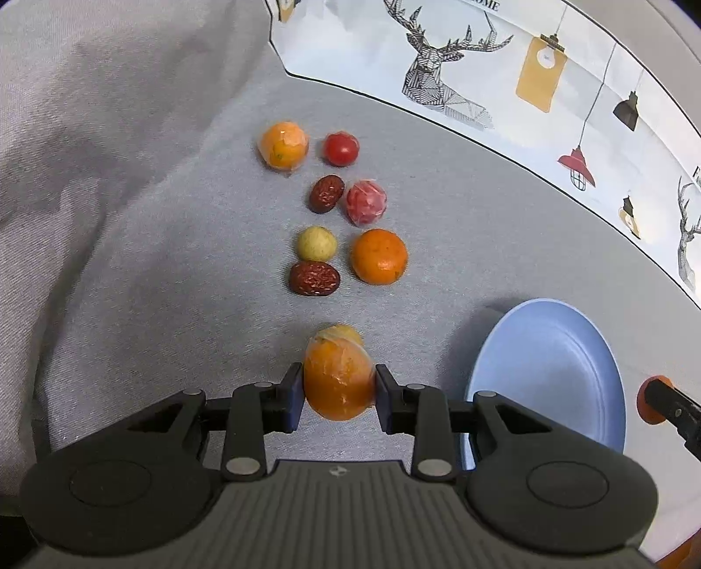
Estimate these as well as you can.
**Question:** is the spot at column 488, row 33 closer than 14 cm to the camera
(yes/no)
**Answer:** no

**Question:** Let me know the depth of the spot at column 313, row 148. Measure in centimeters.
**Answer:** The spot at column 313, row 148 sits about 26 cm away.

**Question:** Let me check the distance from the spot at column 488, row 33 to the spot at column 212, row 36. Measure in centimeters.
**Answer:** ~36 cm

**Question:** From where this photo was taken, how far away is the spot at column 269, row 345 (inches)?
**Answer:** The spot at column 269, row 345 sits about 8 in away.

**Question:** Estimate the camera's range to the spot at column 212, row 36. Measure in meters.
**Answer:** It's roughly 0.18 m from the lens.

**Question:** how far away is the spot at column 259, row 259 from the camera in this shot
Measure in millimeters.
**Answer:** About 212 mm.

